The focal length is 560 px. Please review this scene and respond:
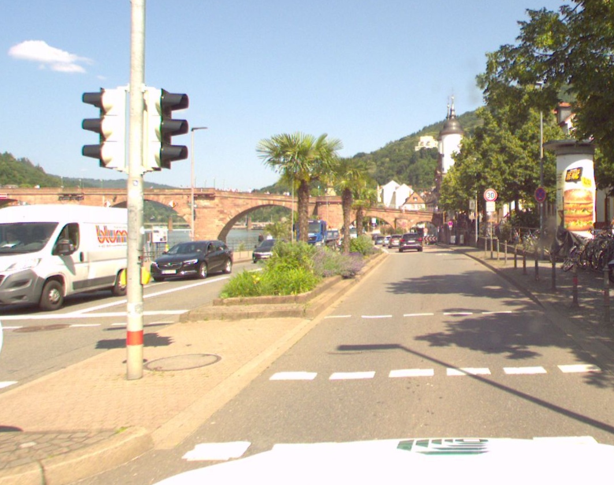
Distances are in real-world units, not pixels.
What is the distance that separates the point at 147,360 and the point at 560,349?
478cm

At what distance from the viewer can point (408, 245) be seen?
42.4m

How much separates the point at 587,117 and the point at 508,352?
7599 mm

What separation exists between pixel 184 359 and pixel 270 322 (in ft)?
9.07

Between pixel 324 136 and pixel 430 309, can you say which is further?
pixel 324 136

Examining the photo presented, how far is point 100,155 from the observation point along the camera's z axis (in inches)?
256

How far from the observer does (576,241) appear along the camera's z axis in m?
15.8

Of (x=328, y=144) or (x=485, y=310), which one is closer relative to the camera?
(x=485, y=310)

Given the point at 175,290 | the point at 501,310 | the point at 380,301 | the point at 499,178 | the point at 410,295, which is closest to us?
the point at 501,310

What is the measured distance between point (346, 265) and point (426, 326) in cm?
802

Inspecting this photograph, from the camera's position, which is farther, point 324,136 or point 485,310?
point 324,136

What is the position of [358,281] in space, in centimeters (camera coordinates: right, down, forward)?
(164, 115, 1678)

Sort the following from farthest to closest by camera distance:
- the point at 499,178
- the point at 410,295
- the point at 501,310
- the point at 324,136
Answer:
the point at 499,178, the point at 324,136, the point at 410,295, the point at 501,310

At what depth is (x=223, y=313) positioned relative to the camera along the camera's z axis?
421 inches

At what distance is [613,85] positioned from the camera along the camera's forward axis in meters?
9.04

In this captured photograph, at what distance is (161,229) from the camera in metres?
37.5

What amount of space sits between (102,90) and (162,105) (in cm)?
66

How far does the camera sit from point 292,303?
1103 cm

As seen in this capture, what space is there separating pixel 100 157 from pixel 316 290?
656 cm

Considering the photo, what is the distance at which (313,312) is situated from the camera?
1037 cm

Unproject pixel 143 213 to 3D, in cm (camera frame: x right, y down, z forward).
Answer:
(-166, -31, 658)

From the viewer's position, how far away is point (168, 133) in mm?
6590

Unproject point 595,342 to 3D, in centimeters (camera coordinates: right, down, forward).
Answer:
(373, 129, 668)
